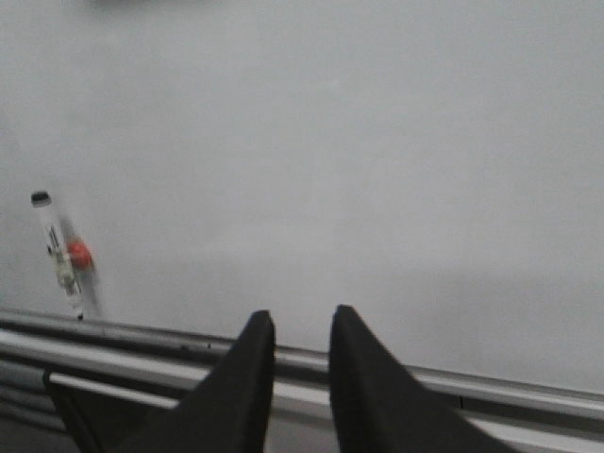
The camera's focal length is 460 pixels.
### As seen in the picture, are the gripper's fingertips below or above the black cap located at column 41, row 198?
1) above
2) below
2

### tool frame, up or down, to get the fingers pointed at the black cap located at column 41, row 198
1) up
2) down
2

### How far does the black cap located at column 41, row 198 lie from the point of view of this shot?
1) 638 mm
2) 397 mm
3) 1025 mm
2

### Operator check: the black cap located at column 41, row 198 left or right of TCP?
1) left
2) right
1

